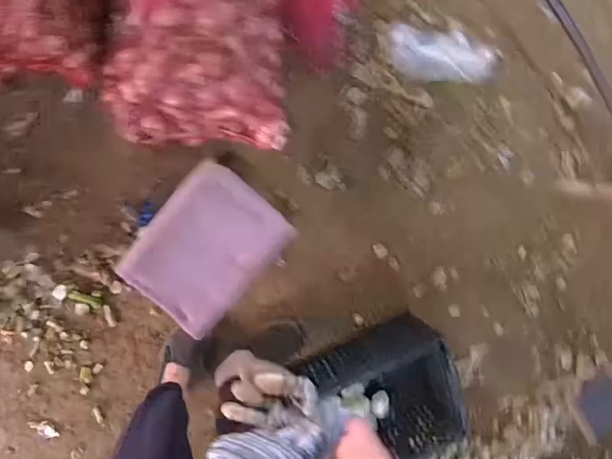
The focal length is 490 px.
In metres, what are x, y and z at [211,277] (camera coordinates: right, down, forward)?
(-0.188, 0.095, 0.957)

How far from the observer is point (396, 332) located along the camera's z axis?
1.151 metres

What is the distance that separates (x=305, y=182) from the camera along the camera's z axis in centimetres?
120.5

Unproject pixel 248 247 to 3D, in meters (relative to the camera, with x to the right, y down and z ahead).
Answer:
(-0.115, 0.035, 0.978)

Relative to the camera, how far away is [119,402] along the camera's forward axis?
1.153 m

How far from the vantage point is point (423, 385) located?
1189 mm

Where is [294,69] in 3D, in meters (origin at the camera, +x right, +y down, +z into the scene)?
(-0.018, -0.390, 1.146)

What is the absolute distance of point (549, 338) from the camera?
1416 millimetres

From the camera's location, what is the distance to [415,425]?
1.245 meters

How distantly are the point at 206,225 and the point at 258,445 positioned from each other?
0.625 metres

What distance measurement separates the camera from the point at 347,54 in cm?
116.4

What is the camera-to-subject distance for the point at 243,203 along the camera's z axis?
0.980m

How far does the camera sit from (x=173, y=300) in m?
0.942
